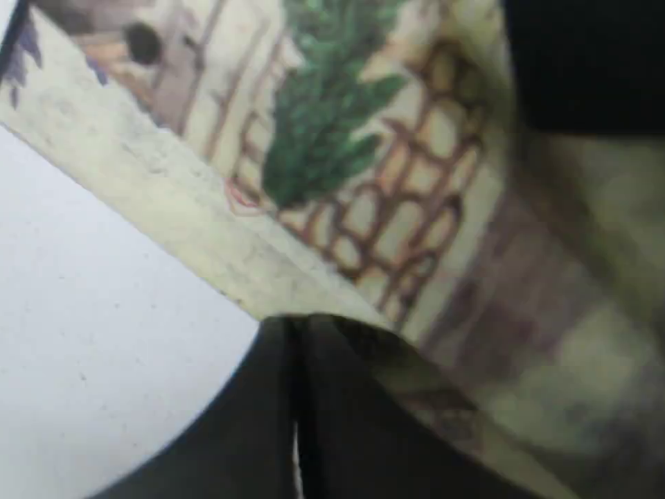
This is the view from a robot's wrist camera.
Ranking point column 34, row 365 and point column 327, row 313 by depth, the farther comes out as point column 34, row 365.
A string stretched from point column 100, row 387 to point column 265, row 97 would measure 9 centimetres.
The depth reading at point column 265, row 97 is 10 centimetres.
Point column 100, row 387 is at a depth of 15 centimetres.
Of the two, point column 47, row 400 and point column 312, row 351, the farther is point column 47, row 400.
